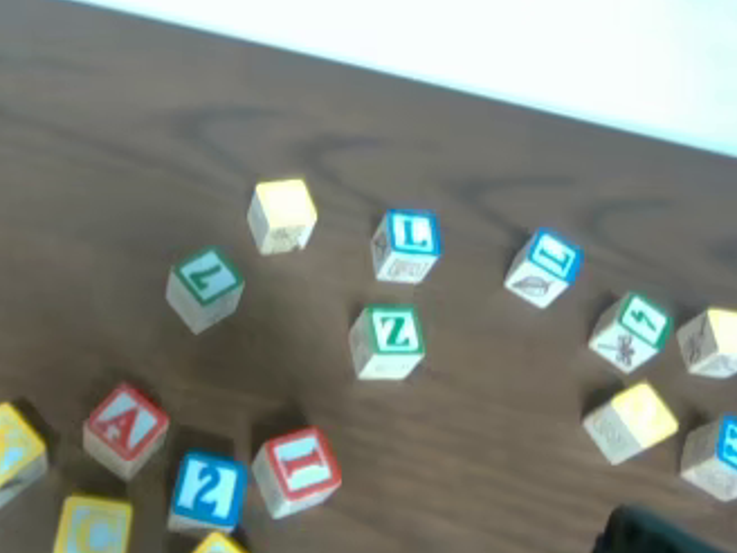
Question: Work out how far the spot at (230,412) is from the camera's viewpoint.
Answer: Roughly 0.378 metres from the viewpoint.

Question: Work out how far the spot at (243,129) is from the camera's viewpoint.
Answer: Roughly 0.491 metres from the viewpoint.

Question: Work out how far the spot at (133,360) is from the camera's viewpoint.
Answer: Roughly 0.375 metres from the viewpoint.

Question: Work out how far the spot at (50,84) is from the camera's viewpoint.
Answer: Roughly 0.459 metres from the viewpoint.

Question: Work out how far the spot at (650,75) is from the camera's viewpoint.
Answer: Roughly 0.581 metres from the viewpoint.

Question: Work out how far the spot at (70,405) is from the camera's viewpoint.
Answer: Roughly 0.350 metres from the viewpoint.

